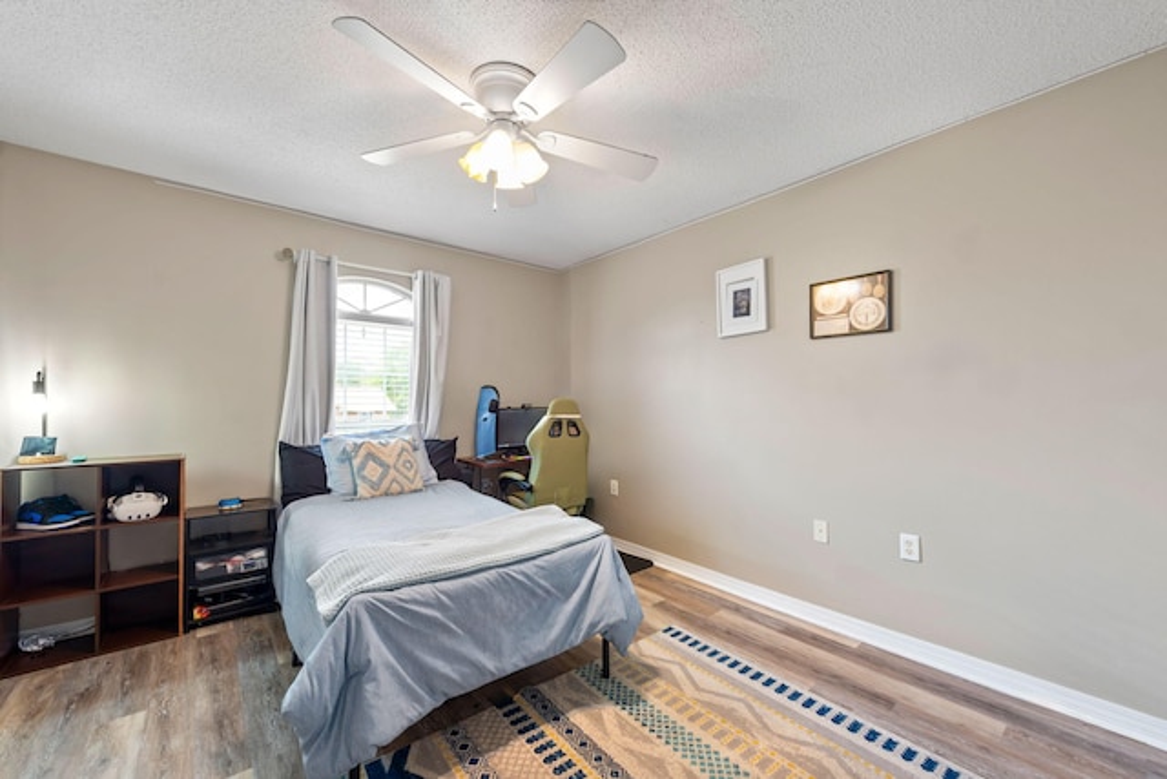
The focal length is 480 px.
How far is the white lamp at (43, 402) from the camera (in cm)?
242.7
